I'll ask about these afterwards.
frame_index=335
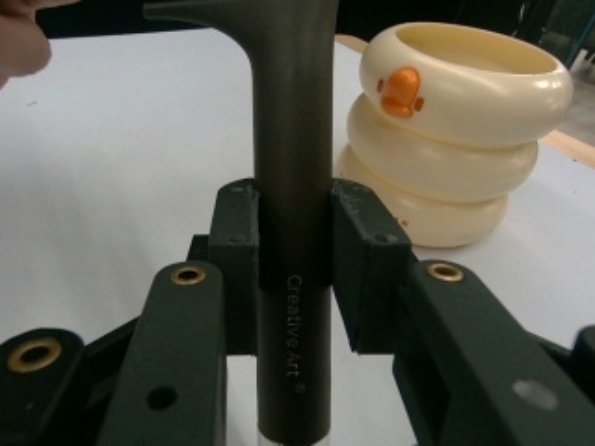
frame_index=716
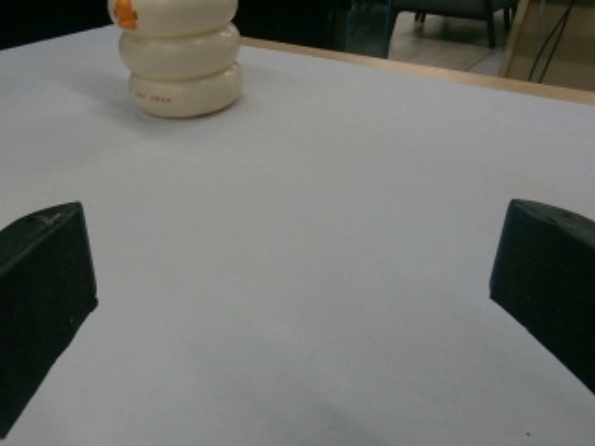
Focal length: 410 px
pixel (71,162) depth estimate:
281 millimetres
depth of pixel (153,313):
173 millimetres
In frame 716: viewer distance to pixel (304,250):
208 millimetres
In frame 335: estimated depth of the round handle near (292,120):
85 millimetres
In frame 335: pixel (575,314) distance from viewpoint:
218 millimetres
